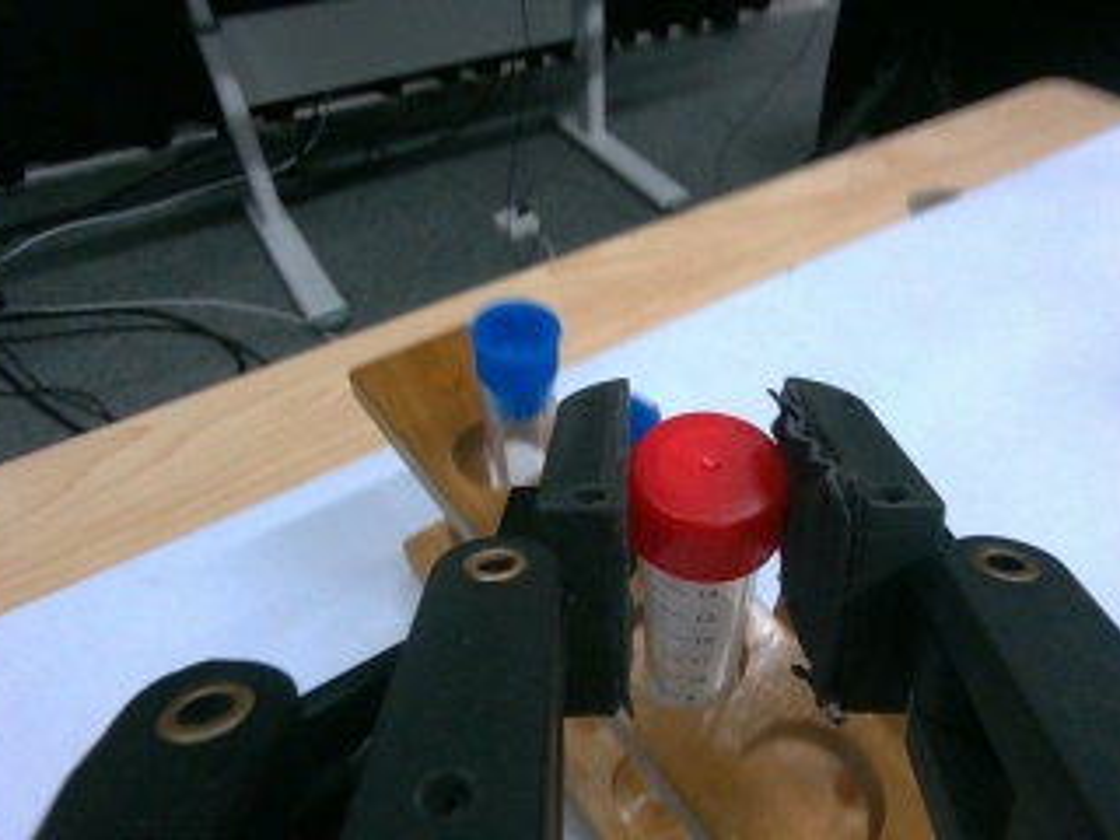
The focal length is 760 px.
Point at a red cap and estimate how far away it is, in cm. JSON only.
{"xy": [708, 505], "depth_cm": 8.8}
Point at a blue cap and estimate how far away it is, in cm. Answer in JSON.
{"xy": [516, 327], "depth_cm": 12.9}
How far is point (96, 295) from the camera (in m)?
1.39
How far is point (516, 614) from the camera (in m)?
0.06
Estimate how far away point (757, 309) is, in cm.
34.9
